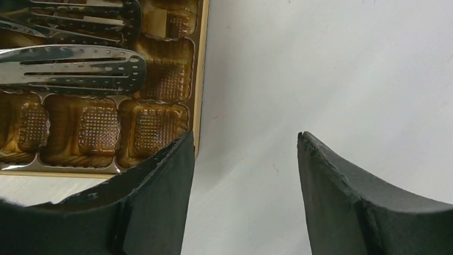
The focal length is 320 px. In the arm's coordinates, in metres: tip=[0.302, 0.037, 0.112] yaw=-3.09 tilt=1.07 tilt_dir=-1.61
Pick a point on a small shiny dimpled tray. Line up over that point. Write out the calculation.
Small shiny dimpled tray: pixel (12, 131)
Where the gripper would land: (225, 145)
Gap right in the image ≈ -0.151 m
Gap up in the image ≈ 0.008 m
Image right, in the arm's axes = (cos(yaw), sin(yaw)) = (cos(-3.09), sin(-3.09)) = (-0.999, -0.052)
Image up, in the arm's axes = (-sin(yaw), cos(yaw)) = (0.052, -0.999)
Move = gap right × image right + gap up × image up = -0.151 × (-0.999, -0.052) + 0.008 × (0.052, -0.999) = (0.151, 0.000) m
Target = tip + move = (0.302, 0.037) + (0.151, 0.000) = (0.453, 0.037) m
Length of the move = √(0.151² + 0.000²) = 0.151 m
Lined up before the move (within 0.02 m)? 0.151 ≥ 0.02, so no
